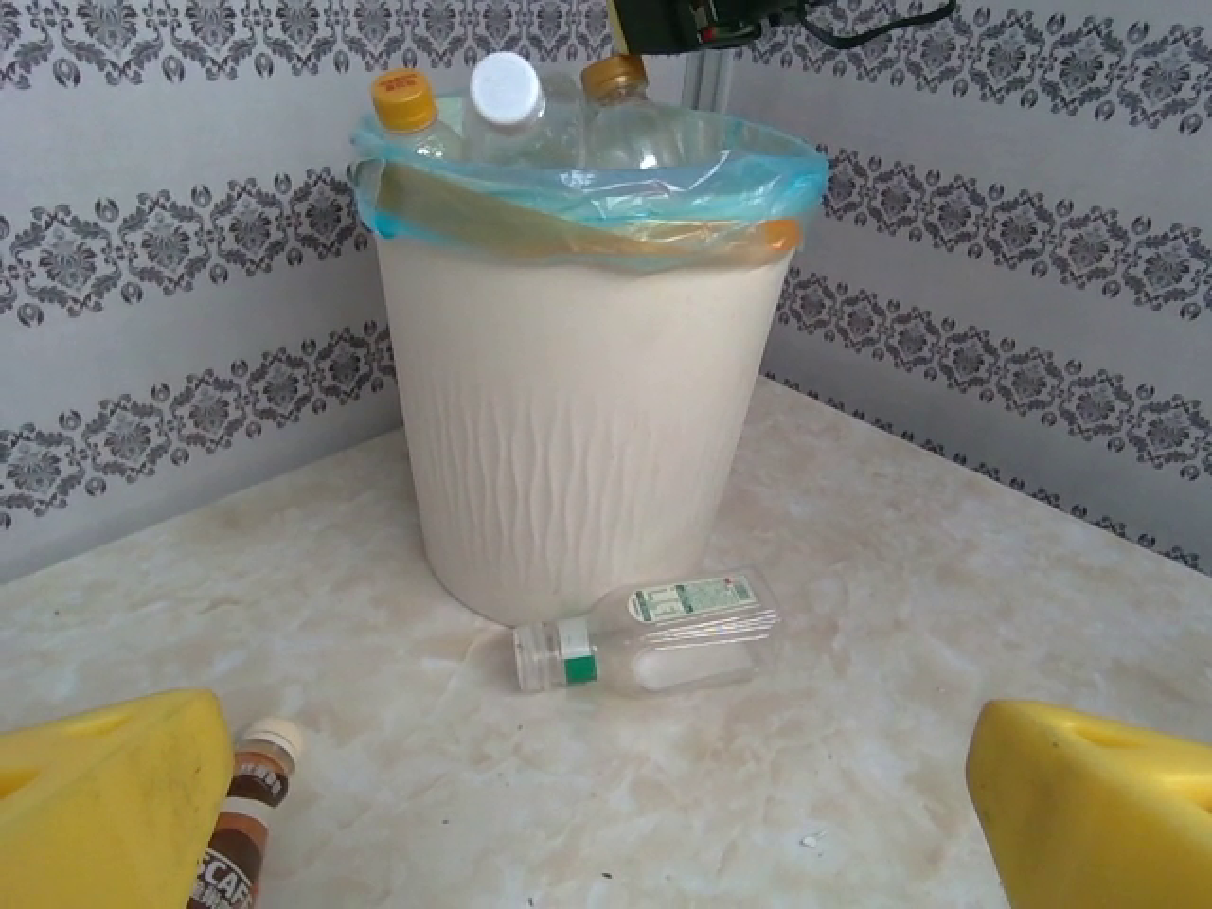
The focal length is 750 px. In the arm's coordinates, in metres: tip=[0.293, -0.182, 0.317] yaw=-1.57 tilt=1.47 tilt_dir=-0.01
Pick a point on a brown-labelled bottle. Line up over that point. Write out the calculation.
Brown-labelled bottle: pixel (249, 813)
Where the gripper would land: below the image
Gap right in the image ≈ -0.144 m
Gap up in the image ≈ 0.142 m
Image right, in the arm's axes = (cos(yaw), sin(yaw)) = (cos(-1.57), sin(-1.57)) = (0.001, -1.000)
Image up, in the arm's axes = (-sin(yaw), cos(yaw)) = (1.000, 0.001)
Move = gap right * image right + gap up * image up = -0.144 * (0.001, -1.000) + 0.142 * (1.000, 0.001) = (0.142, 0.144) m
Goal = tip + move = (0.293, -0.182) + (0.142, 0.144) = (0.435, -0.038) m
Length of the move = sqrt(0.142^2 + 0.144^2) = 0.202 m
Lined up before moving (within 0.02 m)? 0.202 >= 0.02, so no
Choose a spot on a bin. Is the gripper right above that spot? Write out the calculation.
Bin: pixel (588, 438)
Where the gripper would land: below the image
Gap right in the image ≈ 0.004 m
Gap up in the image ≈ 0.287 m
Image right, in the arm's axes = (cos(yaw), sin(yaw)) = (cos(-1.57), sin(-1.57)) = (0.001, -1.000)
Image up, in the arm's axes = (-sin(yaw), cos(yaw)) = (1.000, 0.001)
Move = gap right * image right + gap up * image up = 0.004 * (0.001, -1.000) + 0.287 * (1.000, 0.001) = (0.287, -0.004) m
Goal = tip + move = (0.293, -0.182) + (0.287, -0.004) = (0.580, -0.186) m
Length of the move = sqrt(0.287^2 + (-0.004)^2) = 0.287 m
Lined up (within 0.02 m)? 0.287 >= 0.02, so no
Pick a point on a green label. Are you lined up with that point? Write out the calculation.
Green label: pixel (580, 667)
Where the gripper would land: below the image
Gap right in the image ≈ 0.009 m
Gap up in the image ≈ 0.254 m
Image right, in the arm's axes = (cos(yaw), sin(yaw)) = (cos(-1.57), sin(-1.57)) = (0.001, -1.000)
Image up, in the arm's axes = (-sin(yaw), cos(yaw)) = (1.000, 0.001)
Move = gap right * image right + gap up * image up = 0.009 * (0.001, -1.000) + 0.254 * (1.000, 0.001) = (0.254, -0.009) m
Goal = tip + move = (0.293, -0.182) + (0.254, -0.009) = (0.547, -0.191) m
Length of the move = sqrt(0.254^2 + (-0.009)^2) = 0.254 m
Lined up (within 0.02 m)? 0.254 >= 0.02, so no
